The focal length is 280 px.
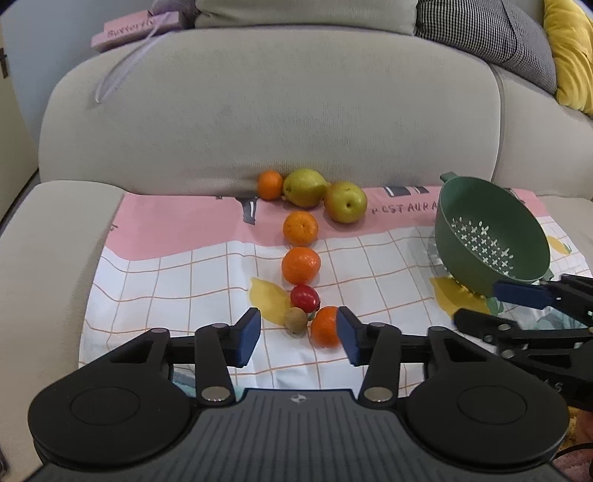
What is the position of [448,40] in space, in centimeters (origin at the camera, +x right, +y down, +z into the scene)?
(29.9, -41.9, 38.2)

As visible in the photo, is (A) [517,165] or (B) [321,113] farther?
(A) [517,165]

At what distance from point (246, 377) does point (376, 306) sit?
164 mm

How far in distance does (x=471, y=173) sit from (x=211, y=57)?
20.90 inches

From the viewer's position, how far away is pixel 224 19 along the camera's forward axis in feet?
1.07

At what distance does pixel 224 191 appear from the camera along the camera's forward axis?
431 mm

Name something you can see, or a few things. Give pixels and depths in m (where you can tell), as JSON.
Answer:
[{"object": "beige sofa backrest", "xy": [278, 111], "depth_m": 0.382}, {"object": "pink book", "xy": [129, 31]}, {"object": "small red fruit", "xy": [304, 297], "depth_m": 0.286}, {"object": "brown kiwi", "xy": [295, 320], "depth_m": 0.271}]

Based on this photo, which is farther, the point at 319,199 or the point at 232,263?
the point at 319,199

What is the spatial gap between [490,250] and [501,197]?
3.48 inches

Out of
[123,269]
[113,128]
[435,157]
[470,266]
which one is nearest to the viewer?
[470,266]

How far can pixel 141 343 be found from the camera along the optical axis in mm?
80

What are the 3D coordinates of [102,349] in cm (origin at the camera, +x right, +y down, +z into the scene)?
(-20.6, 10.7, 22.0)

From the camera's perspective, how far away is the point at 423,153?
446 millimetres

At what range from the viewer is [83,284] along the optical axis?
25.9 cm

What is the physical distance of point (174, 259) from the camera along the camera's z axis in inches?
12.91

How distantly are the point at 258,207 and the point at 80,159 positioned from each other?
1.142 feet

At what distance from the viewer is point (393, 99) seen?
1.295 feet

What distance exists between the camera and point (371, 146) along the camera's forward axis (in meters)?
0.43
